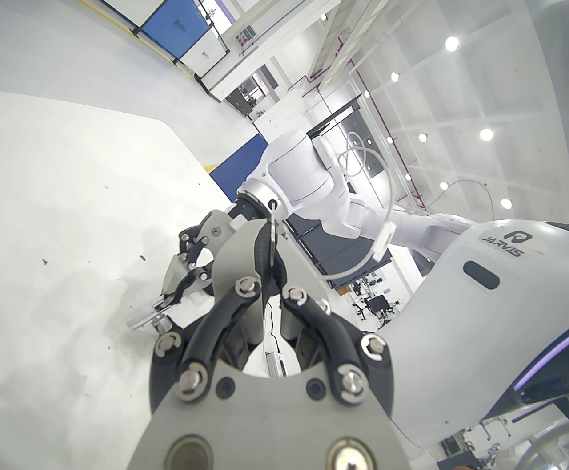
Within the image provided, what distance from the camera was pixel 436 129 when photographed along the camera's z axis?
4374 mm

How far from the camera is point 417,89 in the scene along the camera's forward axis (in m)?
4.167

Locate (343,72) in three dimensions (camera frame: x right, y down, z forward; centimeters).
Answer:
(205.3, -477.4, 588.4)

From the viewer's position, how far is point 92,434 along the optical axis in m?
0.161

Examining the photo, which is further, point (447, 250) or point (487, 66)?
point (487, 66)

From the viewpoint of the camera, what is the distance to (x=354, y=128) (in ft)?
19.021

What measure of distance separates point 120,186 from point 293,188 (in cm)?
30.8

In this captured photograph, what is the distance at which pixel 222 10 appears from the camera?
4.027 metres

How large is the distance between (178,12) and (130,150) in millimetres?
4425

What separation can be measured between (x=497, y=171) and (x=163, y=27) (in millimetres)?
6340

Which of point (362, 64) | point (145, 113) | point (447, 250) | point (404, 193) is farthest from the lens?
point (404, 193)

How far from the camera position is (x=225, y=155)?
3554 mm

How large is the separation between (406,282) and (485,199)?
2.652m

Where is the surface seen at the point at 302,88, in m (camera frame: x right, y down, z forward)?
(0.886, -4.297, 5.939)

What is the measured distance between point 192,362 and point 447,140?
237.70 inches

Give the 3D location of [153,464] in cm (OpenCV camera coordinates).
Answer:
(-2.7, 5.2, 4.4)

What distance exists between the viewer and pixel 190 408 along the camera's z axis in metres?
0.055

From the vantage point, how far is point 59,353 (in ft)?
0.577

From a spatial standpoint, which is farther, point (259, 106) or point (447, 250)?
point (259, 106)

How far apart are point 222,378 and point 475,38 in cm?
477.0

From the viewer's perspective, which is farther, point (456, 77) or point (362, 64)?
point (362, 64)

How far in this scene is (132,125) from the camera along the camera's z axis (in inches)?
20.18

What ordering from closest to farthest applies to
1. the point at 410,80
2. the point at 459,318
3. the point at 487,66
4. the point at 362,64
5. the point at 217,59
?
the point at 459,318
the point at 487,66
the point at 410,80
the point at 217,59
the point at 362,64
